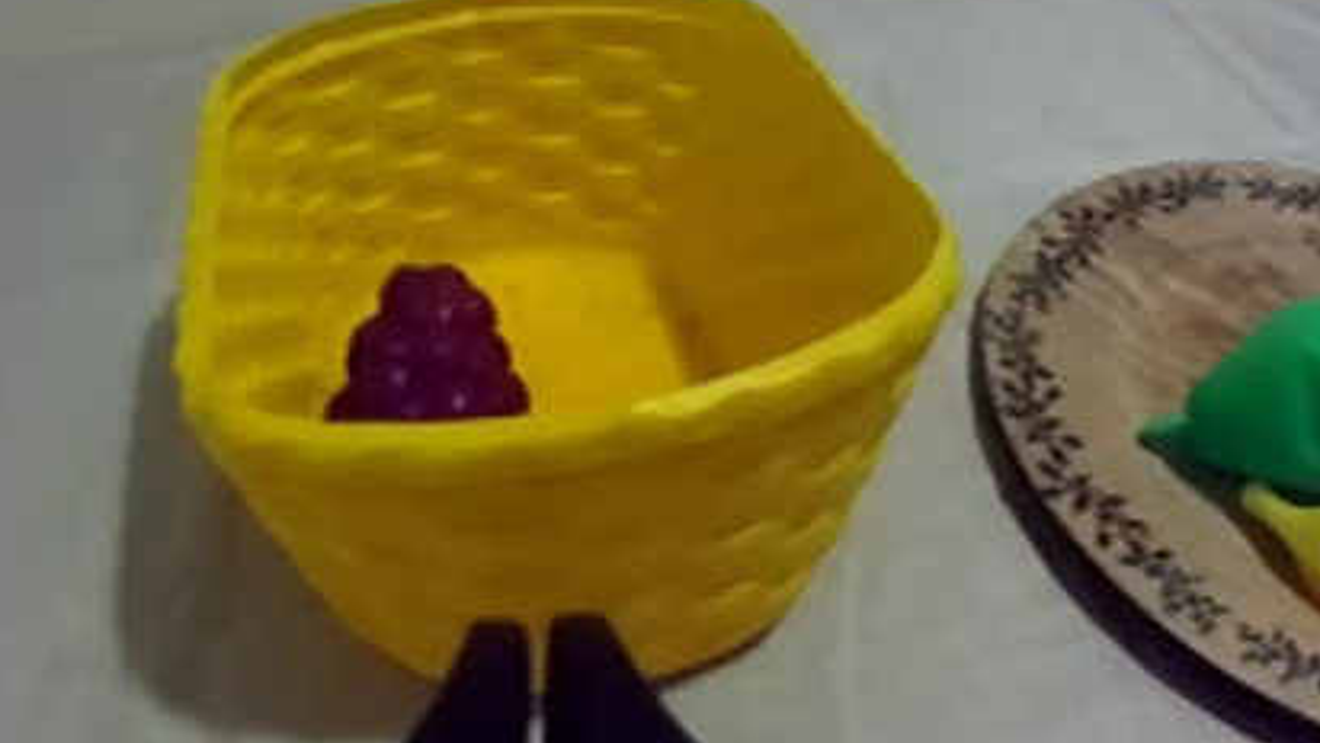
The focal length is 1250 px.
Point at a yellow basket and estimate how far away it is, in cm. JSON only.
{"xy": [587, 139], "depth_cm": 45.7}
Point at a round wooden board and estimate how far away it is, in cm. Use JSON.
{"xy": [1171, 251], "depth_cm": 45.7}
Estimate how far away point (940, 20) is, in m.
0.63
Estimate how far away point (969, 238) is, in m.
0.48
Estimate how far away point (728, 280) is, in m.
0.43
